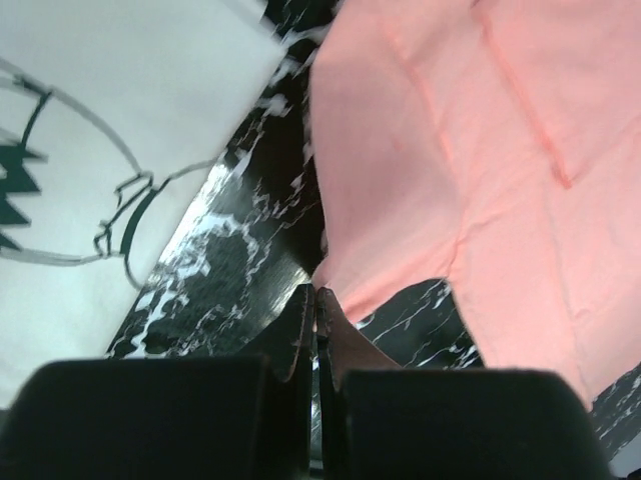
Seen from the camera, the spot at pixel (66,299) lies at a depth of 19.7 cm.
By my estimate, the spot at pixel (262,54) is 18.8 cm from the camera.
The camera sees the spot at pixel (327,362) at a depth of 7.9 cm.
From the viewpoint of this photo, the spot at pixel (501,331) is 39.6 cm away.
The range from the camera to the spot at pixel (342,42) is 21.5 cm.
The spot at pixel (589,120) lies at roughly 30.4 cm from the camera.
A string stretched from the spot at pixel (262,54) to the spot at pixel (327,362) would measure 16.2 cm.
